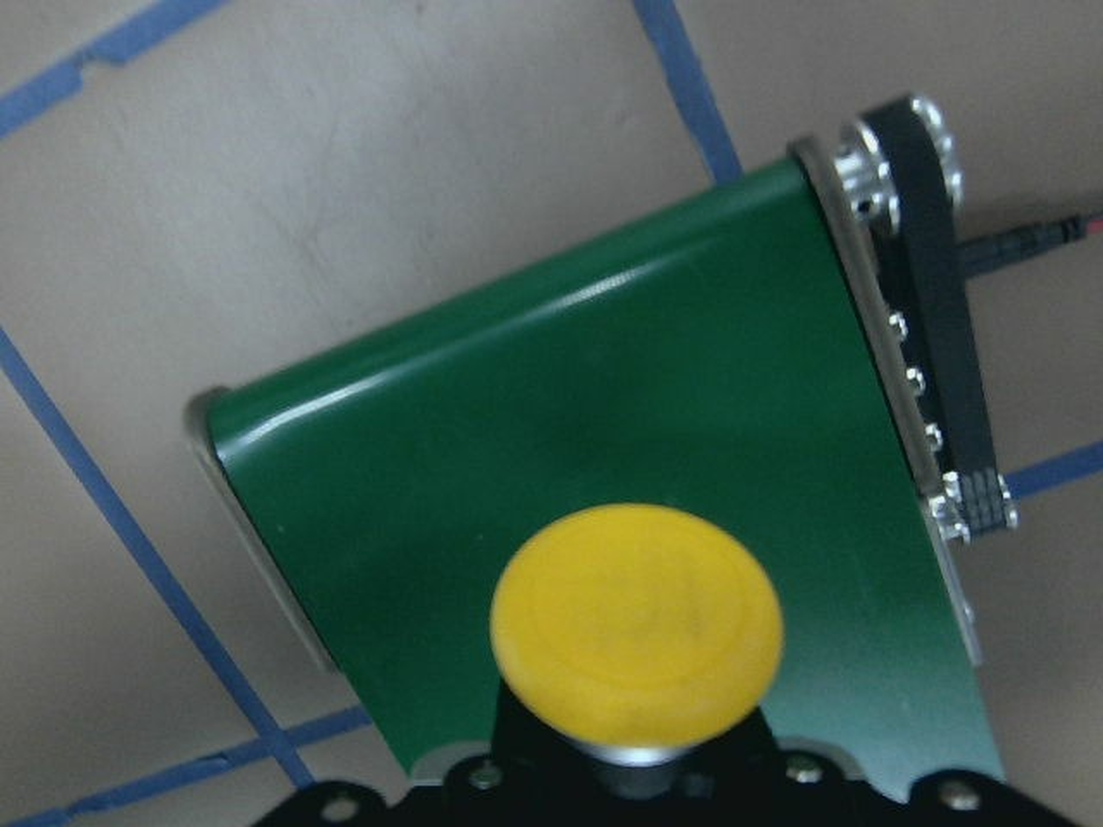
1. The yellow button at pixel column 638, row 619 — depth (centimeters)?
12.7 cm, roughly.
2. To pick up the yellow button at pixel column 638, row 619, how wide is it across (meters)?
Around 0.047 m across.
